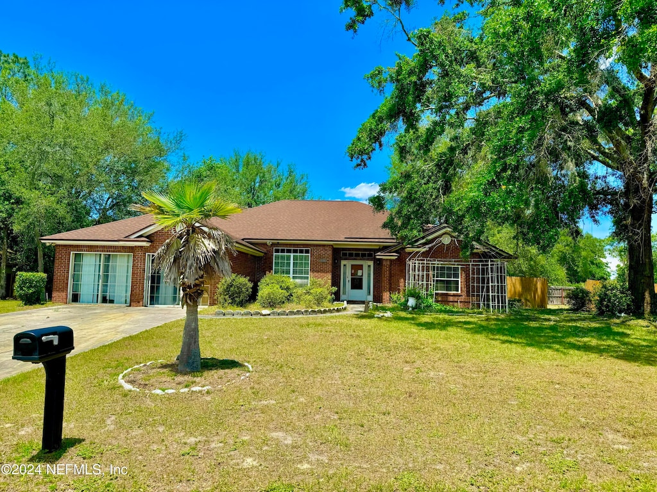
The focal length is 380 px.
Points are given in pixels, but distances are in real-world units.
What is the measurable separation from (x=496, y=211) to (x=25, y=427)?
12.6 metres

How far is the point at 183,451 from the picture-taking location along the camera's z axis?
3525 millimetres

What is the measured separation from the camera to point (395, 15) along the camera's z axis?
1429 cm

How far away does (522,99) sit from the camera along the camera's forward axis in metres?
10.4

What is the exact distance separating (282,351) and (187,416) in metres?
3.58

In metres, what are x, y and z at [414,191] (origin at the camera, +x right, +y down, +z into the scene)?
(3.77, -2.38, 16.70)

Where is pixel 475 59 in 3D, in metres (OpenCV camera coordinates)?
(4.93, -6.24, 12.72)

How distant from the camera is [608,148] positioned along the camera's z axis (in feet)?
46.9

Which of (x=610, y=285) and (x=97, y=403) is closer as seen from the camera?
(x=97, y=403)

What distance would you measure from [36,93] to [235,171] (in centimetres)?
1740

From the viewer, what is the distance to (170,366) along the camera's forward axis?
251 inches

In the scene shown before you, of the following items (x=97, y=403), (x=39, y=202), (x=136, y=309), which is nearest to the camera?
(x=97, y=403)

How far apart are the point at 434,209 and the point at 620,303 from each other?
27.1 feet

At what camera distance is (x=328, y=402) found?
4.90 metres

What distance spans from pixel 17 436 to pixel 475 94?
14338 millimetres

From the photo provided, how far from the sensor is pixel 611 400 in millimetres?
5121

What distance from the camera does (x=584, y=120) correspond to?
13.7 metres

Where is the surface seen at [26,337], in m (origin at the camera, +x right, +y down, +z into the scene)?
(-2.50, 0.76, 3.14)

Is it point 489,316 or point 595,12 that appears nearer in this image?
point 595,12

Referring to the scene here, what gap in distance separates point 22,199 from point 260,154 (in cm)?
2095

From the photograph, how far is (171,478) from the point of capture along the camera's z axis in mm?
3066

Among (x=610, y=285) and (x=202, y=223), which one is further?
(x=610, y=285)

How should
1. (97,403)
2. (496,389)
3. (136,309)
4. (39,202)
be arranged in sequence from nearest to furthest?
(97,403) → (496,389) → (136,309) → (39,202)
